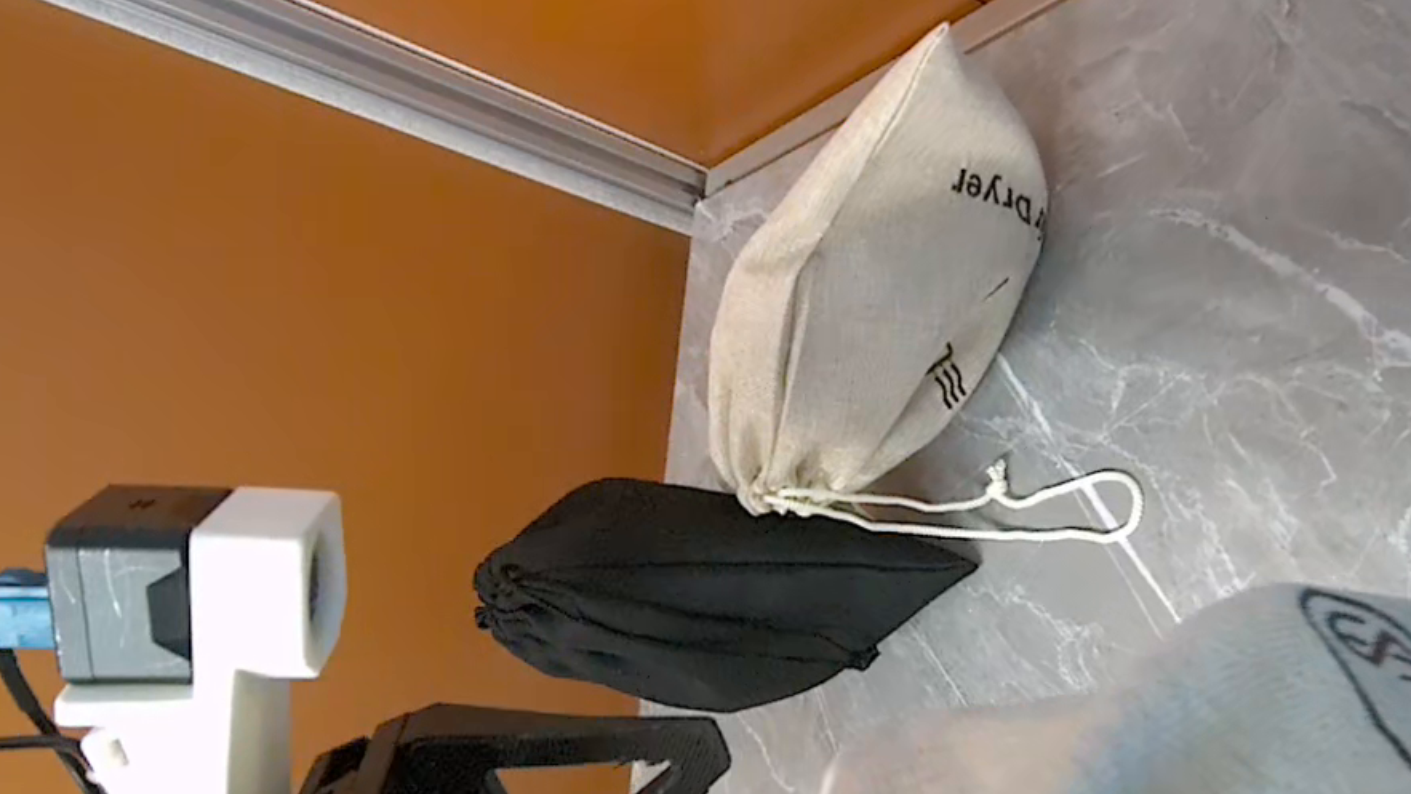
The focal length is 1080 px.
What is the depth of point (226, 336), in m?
0.699
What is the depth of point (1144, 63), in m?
0.505
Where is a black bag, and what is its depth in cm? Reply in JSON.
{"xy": [704, 604], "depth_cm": 49.9}
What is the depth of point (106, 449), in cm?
65.8
